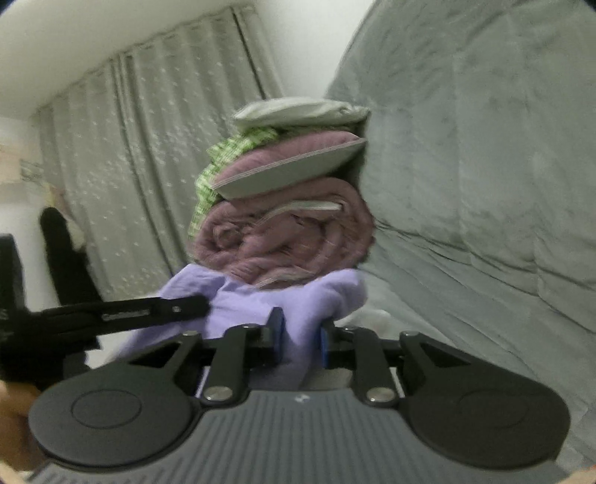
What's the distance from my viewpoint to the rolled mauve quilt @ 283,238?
~29.7 in.

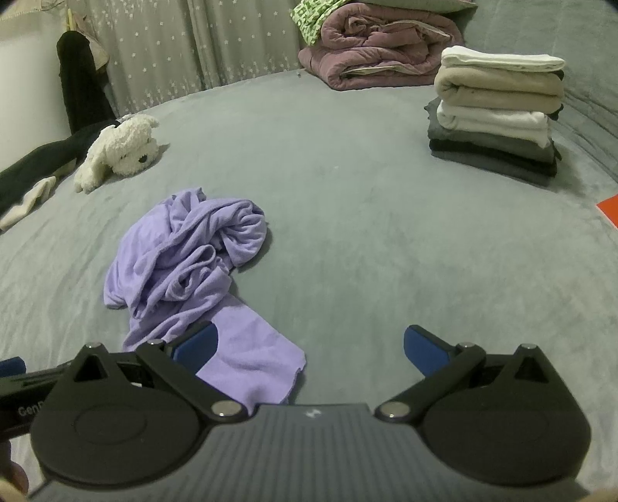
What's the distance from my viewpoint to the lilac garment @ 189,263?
~8.8 in.

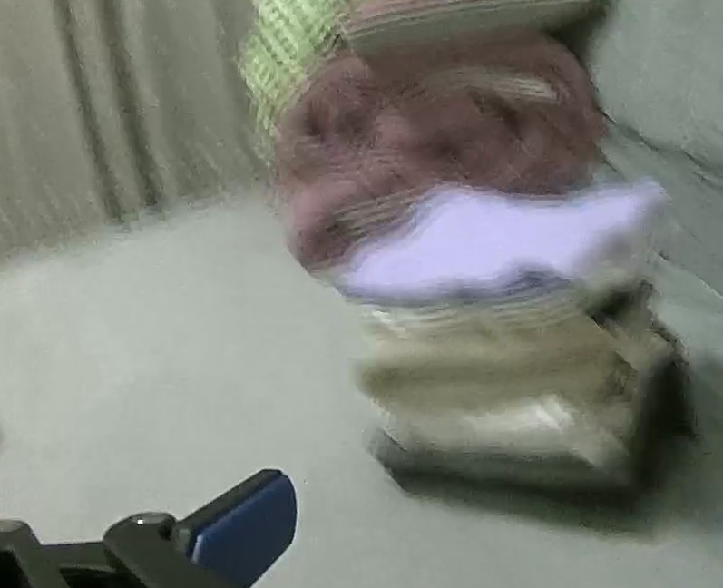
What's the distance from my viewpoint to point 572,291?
~15.1 in.

